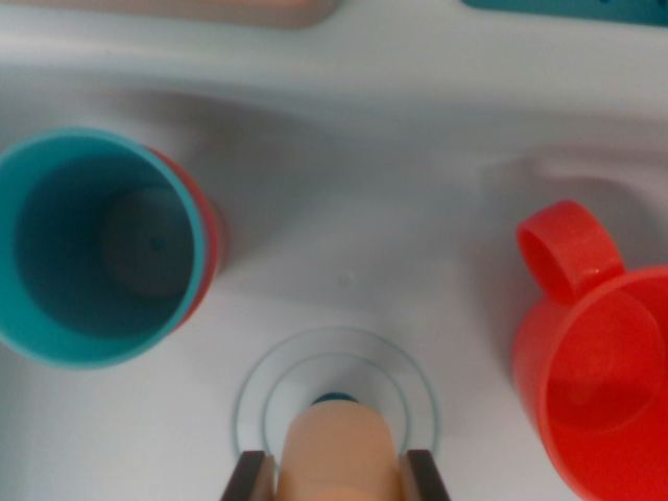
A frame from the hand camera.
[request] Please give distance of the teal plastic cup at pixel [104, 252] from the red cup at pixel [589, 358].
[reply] 0.14 m
